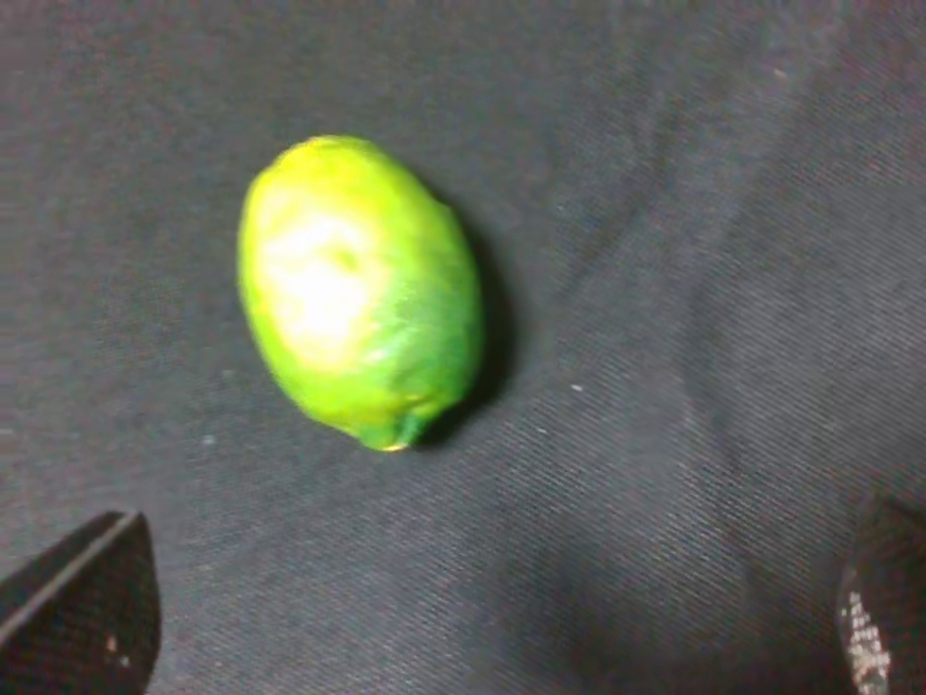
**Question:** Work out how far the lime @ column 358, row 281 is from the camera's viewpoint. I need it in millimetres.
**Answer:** 215 millimetres

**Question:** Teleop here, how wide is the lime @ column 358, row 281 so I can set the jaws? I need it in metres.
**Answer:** 0.080 metres

